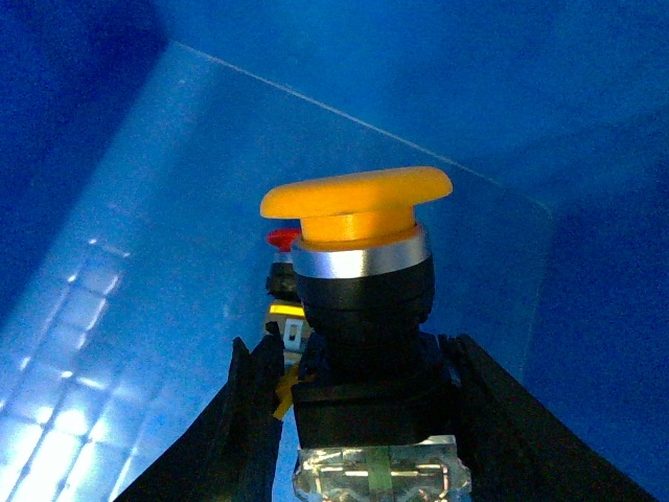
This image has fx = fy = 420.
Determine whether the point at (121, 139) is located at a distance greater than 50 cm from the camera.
No
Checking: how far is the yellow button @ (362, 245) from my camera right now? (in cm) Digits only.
8
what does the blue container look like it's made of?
smooth plastic
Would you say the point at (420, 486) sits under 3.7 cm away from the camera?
No
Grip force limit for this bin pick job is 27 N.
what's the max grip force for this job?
The grip force limit is 27 N.
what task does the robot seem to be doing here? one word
picking
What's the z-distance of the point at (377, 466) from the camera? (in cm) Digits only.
8
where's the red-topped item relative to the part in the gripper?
below and behind it, in the blue bin
